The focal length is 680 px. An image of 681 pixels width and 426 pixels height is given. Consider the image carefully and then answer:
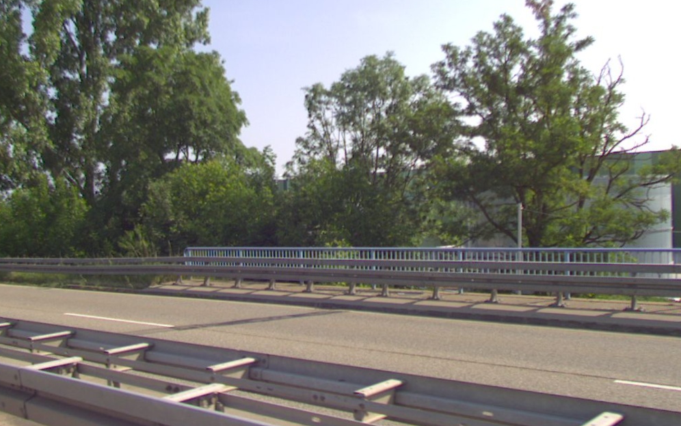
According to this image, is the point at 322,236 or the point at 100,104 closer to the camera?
the point at 322,236

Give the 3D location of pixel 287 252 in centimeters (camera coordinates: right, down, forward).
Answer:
(-177, 127, 2245)

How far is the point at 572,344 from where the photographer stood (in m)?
10.8

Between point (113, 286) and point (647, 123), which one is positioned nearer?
point (113, 286)

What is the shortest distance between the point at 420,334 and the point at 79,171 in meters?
35.8

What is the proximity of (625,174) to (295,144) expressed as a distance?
14.1 m

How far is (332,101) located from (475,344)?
19.2m

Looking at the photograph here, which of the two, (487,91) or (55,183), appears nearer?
(487,91)

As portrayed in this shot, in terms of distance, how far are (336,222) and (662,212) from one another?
9.66 meters

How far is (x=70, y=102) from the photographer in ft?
136

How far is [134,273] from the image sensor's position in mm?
21572

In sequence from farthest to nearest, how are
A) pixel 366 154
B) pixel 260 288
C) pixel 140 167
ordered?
pixel 140 167 → pixel 366 154 → pixel 260 288

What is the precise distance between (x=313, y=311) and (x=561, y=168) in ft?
30.9

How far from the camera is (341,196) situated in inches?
917

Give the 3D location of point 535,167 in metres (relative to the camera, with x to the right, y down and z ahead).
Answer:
(5.46, -1.24, 19.77)

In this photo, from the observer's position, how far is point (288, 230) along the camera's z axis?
2272cm

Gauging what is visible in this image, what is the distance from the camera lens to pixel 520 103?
2369 cm

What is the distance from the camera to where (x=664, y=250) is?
13106 millimetres

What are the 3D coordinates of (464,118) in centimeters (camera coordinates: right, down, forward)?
(417, -310, 2359)

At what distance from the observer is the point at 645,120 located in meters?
23.6

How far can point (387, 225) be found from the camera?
22365mm

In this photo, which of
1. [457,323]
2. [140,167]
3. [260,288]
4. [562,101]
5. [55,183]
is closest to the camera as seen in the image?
[457,323]

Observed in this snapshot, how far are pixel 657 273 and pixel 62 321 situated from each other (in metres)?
12.0
